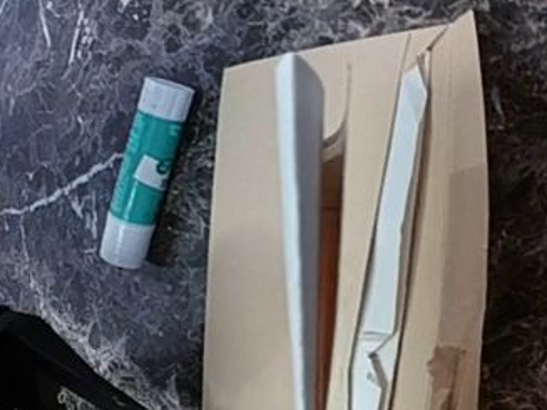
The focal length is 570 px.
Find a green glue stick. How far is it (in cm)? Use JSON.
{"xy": [166, 99], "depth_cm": 24.0}
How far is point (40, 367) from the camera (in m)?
0.221
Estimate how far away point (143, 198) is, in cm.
25.3
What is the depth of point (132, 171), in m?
0.249
